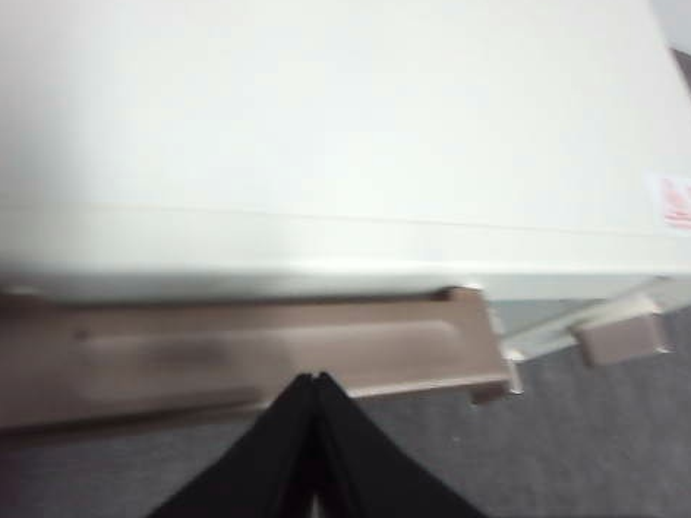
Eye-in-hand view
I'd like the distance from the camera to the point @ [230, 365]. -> About 0.138 m.
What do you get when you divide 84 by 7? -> Dividing 84 by 7 gives 12.
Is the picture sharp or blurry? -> Blurry
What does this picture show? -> A blurry close view of a white flat-topped object with a brownish tray-like part beneath its edge, above a dark grey floor, with a black pointed shape at the bottom.
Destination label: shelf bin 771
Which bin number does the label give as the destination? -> The label gives bin number 771.
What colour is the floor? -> Dark grey
